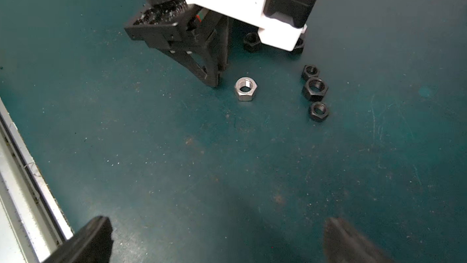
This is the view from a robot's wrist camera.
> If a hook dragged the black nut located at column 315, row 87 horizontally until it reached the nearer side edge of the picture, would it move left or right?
right
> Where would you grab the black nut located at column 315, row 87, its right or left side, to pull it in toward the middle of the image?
left
